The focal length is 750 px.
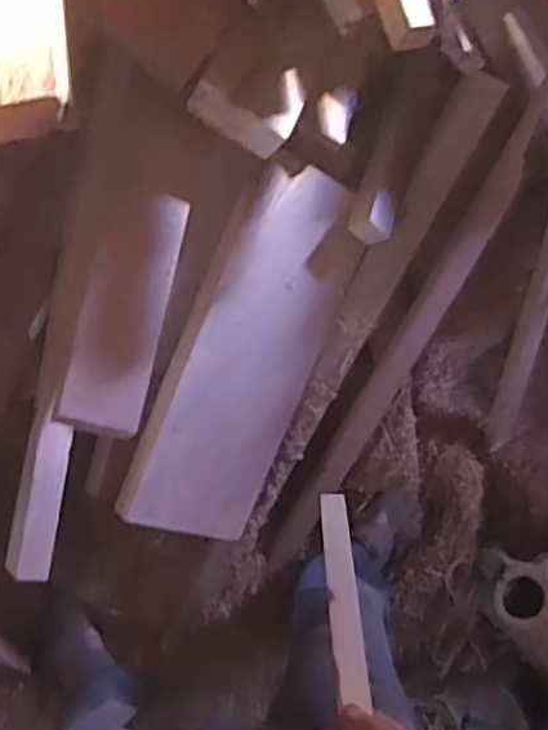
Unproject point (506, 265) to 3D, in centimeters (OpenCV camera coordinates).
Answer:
(35.8, -15.2, 120.5)

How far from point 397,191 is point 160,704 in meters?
0.929

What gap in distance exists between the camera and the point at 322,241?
3.483 feet

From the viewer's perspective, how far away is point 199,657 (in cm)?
125.4

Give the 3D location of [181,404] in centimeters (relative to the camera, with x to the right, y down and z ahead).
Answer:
(-12.9, 5.5, 102.6)

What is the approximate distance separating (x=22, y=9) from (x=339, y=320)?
569 millimetres

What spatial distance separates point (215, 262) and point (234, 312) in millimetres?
73

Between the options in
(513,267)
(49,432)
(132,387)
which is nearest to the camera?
(132,387)

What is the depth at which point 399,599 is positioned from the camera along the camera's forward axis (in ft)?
4.159

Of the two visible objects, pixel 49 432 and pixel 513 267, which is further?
pixel 513 267

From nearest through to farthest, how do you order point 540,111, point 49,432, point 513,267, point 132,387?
point 132,387 < point 49,432 < point 540,111 < point 513,267

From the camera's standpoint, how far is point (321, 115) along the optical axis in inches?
38.70

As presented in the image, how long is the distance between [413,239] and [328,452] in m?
0.357

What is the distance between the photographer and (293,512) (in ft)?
4.087

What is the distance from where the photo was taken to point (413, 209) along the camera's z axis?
108.0 centimetres

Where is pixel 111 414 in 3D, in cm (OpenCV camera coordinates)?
(-18.0, 5.5, 81.5)

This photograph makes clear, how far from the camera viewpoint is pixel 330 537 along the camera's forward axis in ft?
2.891

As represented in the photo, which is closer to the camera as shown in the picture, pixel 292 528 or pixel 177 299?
pixel 177 299

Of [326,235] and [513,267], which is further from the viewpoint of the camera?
[513,267]

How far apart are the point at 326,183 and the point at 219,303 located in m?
0.213

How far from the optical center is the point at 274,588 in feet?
4.124

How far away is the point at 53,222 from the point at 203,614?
2.247ft

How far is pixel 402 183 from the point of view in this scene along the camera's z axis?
1078 mm
